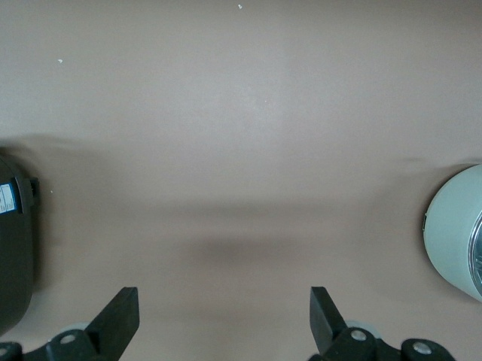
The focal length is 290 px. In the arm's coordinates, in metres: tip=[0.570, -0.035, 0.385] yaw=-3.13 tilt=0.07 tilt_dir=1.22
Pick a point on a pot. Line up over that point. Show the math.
Pot: at (456, 229)
Going straight down, the gripper lands at: (243, 185)
Gap right in the picture ≈ 0.336 m
Gap up in the picture ≈ -0.061 m
Picture right, in the arm's axes = (cos(yaw), sin(yaw)) = (cos(-3.13), sin(-3.13)) = (-1.000, -0.012)
Picture up, in the arm's axes = (-sin(yaw), cos(yaw)) = (0.012, -1.000)
Move = gap right × picture right + gap up × picture up = 0.336 × (-1.000, -0.012) + (-0.061) × (0.012, -1.000) = (-0.337, 0.057) m
Target = tip + move = (0.570, -0.035) + (-0.337, 0.057) = (0.233, 0.022) m
Length of the move = √((-0.337)² + 0.057²) = 0.342 m
Lined up to begin with (within 0.02 m)? 0.342 ≥ 0.02, so no
